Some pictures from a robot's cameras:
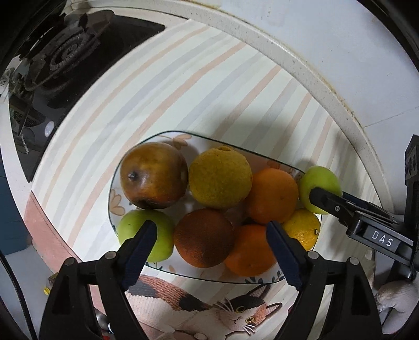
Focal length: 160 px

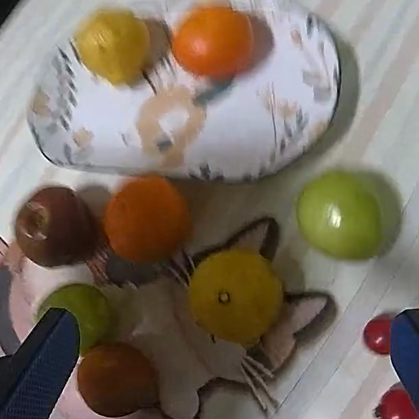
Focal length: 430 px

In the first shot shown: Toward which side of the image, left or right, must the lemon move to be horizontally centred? Left
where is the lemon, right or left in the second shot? Left
